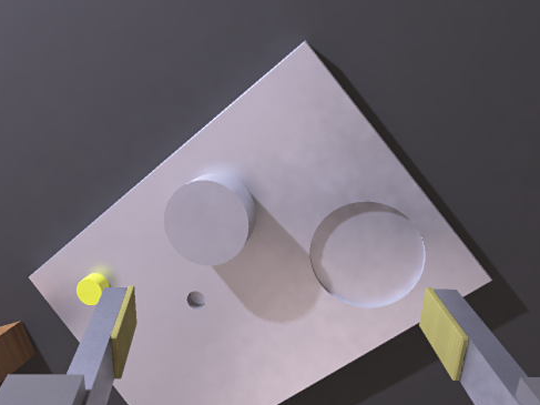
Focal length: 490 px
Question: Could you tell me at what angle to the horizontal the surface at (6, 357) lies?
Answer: Roughly 90 degrees.

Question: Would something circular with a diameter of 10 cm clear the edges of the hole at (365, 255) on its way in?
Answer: No.

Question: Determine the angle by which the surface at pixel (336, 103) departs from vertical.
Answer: Roughly 90 degrees.

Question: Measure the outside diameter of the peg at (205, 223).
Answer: Roughly 4 cm.

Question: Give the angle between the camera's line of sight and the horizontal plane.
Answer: Roughly 75 degrees.

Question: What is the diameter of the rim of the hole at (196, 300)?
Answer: Roughly 1 cm.

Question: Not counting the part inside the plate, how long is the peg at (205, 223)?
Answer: Roughly 2 cm.

